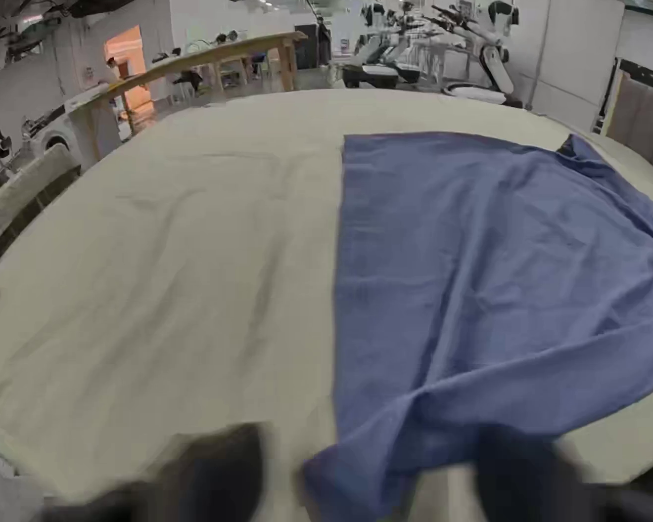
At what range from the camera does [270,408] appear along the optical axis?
131 mm

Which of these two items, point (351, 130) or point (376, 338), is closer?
point (376, 338)

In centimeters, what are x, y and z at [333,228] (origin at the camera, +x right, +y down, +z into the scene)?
(0.6, -2.8, 23.8)

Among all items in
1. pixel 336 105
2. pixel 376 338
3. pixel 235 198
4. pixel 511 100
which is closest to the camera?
pixel 376 338

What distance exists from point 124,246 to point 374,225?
0.259m

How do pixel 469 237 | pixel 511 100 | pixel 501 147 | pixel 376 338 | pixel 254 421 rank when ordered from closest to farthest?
pixel 254 421, pixel 376 338, pixel 469 237, pixel 501 147, pixel 511 100

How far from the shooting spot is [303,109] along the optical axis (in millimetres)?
636

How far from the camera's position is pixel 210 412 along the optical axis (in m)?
0.130

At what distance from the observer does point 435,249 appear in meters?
0.210

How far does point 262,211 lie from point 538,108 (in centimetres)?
365.5

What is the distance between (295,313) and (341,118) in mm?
494

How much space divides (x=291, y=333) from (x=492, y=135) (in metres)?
0.560

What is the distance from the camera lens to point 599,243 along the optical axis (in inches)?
8.11

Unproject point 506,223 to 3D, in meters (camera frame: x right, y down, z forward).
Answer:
(0.172, -0.042, 0.234)

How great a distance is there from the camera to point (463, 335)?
15.3 centimetres

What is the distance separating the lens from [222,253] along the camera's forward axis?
225 mm

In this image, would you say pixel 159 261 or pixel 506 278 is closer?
pixel 506 278

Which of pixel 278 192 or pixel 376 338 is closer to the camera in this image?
pixel 376 338

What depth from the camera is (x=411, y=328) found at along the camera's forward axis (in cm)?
16.1

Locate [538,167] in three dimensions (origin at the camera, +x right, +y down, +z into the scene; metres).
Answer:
(0.317, -0.160, 0.338)

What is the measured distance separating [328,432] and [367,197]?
0.213 metres

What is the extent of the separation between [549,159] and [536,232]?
0.270 meters

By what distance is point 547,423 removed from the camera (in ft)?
0.372
